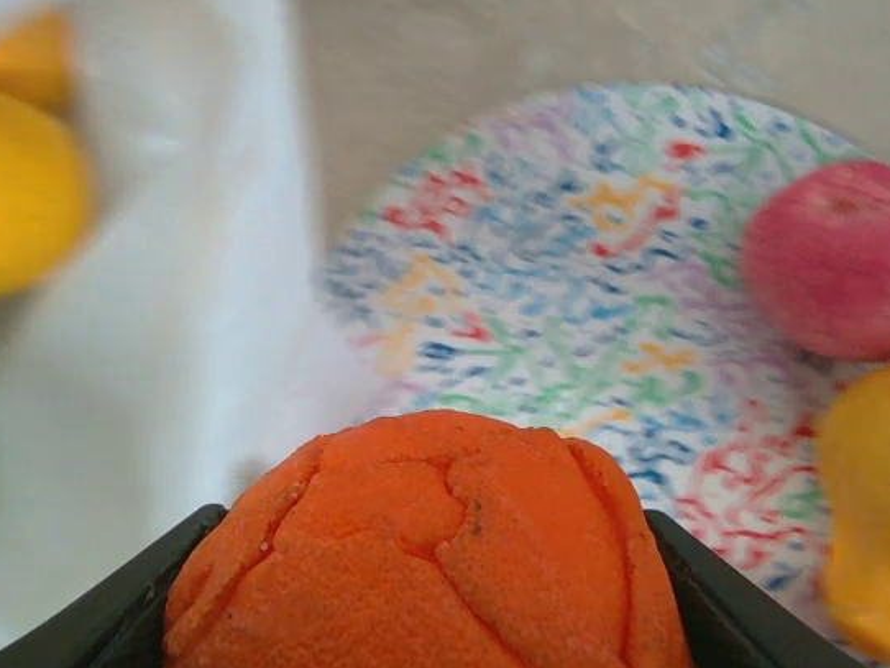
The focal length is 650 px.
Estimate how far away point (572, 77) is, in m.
0.267
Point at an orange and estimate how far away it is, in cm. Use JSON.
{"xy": [429, 558], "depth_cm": 7.1}
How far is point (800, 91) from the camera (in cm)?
25.4
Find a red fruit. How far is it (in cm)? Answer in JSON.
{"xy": [848, 256], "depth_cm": 18.0}
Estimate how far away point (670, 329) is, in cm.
23.4
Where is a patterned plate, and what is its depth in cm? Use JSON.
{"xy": [560, 263], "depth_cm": 24.5}
